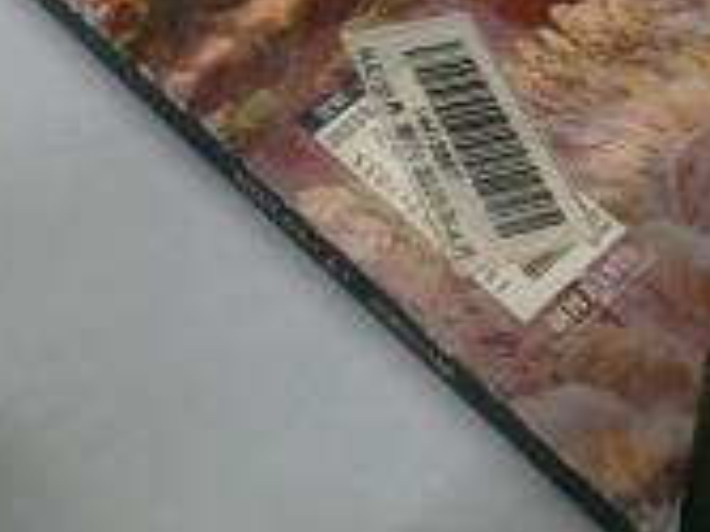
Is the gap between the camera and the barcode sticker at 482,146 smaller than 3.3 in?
No.
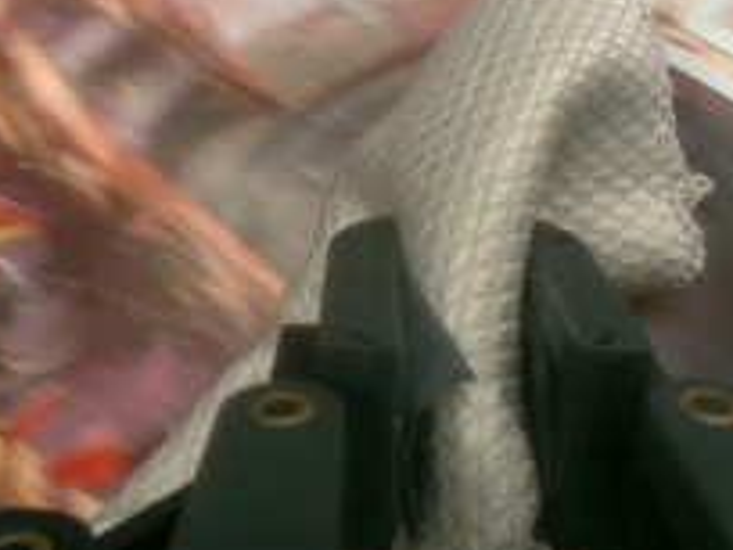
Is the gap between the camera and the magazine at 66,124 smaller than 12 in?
Yes.
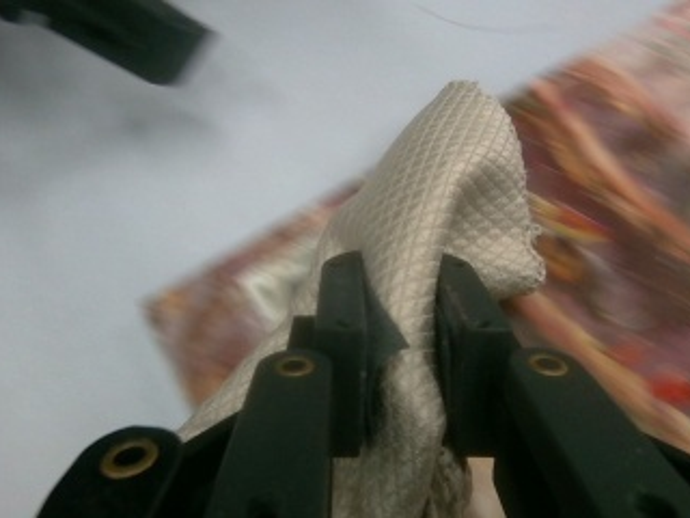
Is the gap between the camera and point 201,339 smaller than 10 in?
Yes.
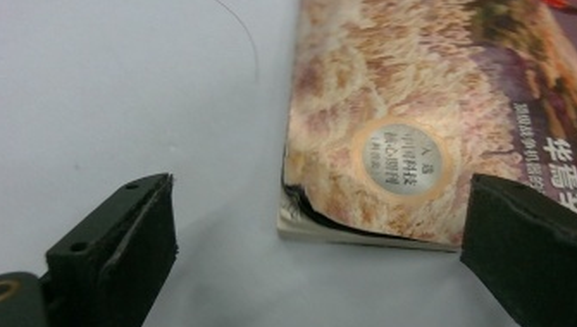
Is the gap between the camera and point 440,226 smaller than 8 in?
Yes.
